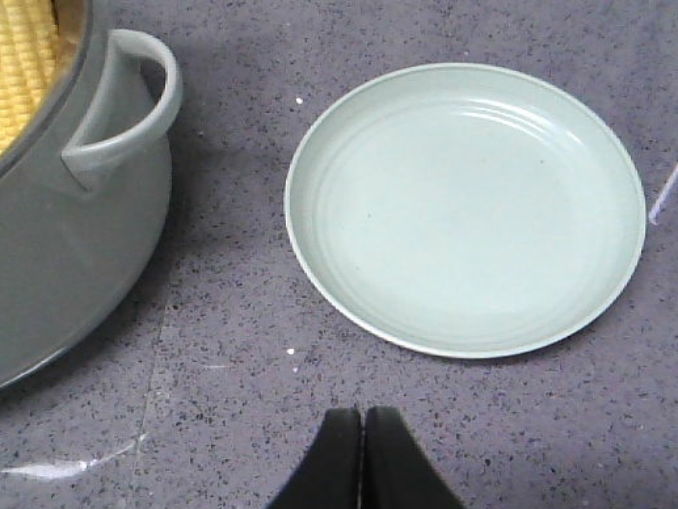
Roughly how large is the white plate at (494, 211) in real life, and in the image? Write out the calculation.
Physical size ~ 19.5 cm
Edge pixels: (285, 211), (644, 211)
Size in pixels = 644 - 285 = 359 px
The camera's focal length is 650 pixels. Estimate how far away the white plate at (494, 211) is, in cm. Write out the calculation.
Depth = focal length * physical size / size in pixels = 650 * 19.5 / 359 = 35.3 cm
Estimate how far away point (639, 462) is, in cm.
32.3
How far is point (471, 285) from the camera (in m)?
0.355
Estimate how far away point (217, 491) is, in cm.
31.9
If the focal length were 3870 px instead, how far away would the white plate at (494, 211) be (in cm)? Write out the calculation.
Depth = focal length * physical size / size in pixels = 3870 * 19.5 / 359 = 210.2 cm
